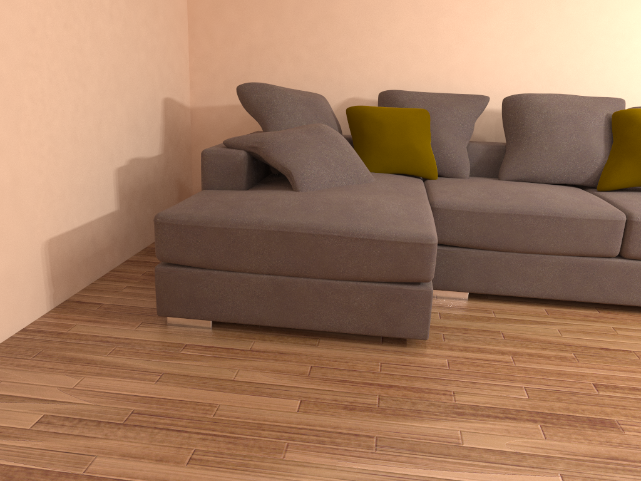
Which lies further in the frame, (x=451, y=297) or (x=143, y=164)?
(x=143, y=164)

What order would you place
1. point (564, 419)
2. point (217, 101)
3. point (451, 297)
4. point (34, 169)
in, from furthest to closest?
point (217, 101) > point (451, 297) > point (34, 169) > point (564, 419)

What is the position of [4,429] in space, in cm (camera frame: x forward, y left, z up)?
(184, 105, -63)

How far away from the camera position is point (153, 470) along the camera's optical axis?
1.67 meters

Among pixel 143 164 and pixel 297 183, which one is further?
pixel 143 164

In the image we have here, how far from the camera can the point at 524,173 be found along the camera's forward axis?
3.53 m

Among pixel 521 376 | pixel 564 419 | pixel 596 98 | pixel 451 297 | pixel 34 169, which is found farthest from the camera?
pixel 596 98

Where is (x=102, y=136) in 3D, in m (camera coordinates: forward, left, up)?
(3.13, 1.23, 0.58)

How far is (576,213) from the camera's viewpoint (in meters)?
2.85

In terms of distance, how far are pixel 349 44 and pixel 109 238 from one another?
223cm

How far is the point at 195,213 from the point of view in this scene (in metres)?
2.49

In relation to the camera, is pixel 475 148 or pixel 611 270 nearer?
pixel 611 270

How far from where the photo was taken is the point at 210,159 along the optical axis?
3.03 meters

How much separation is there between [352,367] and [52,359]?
124 centimetres

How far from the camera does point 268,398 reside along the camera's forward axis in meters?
2.07

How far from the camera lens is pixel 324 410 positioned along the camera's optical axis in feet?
6.59

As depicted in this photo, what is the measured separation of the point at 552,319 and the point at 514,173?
3.56ft

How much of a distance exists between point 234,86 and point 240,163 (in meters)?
1.56

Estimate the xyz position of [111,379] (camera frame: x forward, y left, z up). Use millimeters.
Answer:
(2157, 811, -541)

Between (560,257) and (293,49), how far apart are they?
248 centimetres

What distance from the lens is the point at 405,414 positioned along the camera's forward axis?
2.00 m

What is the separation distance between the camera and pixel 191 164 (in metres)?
4.56

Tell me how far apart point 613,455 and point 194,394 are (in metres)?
1.46
